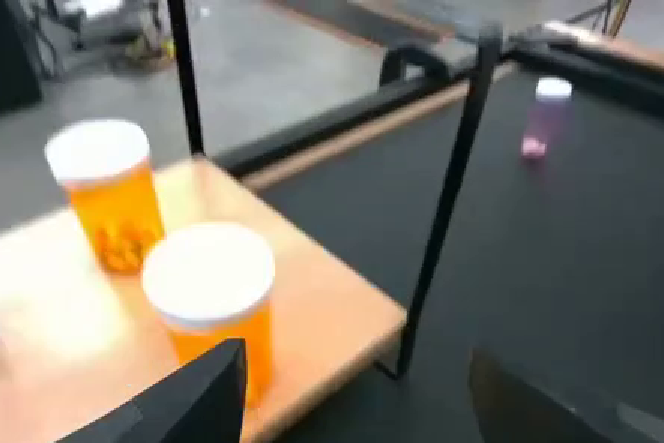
If the white cap located at (209, 265) were knocked straight sideways toward the farther of the photo's left and right edges, which edge would it head for, left or right?
right
A person faces the camera. To push the pink bottle located at (553, 90) toward the white cap located at (209, 265), which way should they slide it, their right or left?
right
If a vertical line through the gripper splits the frame and I delete the piece lacking the pink bottle located at (553, 90), is it the right or left piece that gets deleted?
left
If paint floods the photo upward from the bottom, does the pink bottle located at (553, 90) stay clear of it longer than the white cap located at (209, 265)?
yes
